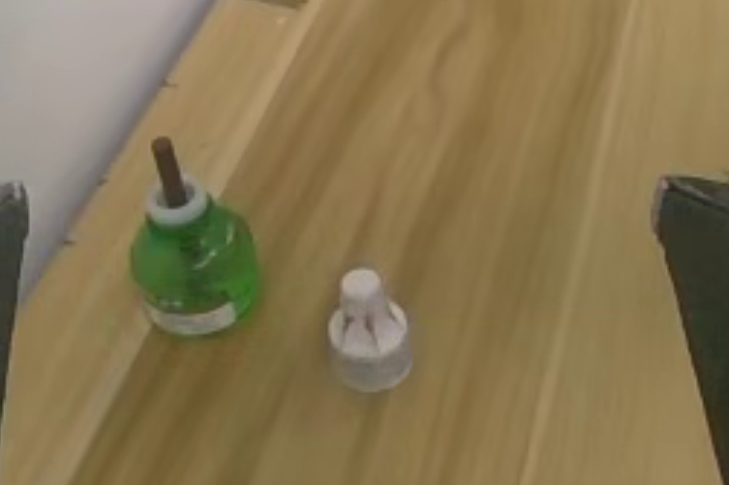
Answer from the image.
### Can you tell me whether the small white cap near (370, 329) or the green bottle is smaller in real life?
small white cap

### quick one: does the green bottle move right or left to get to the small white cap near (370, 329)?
right

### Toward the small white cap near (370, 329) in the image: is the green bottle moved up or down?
down

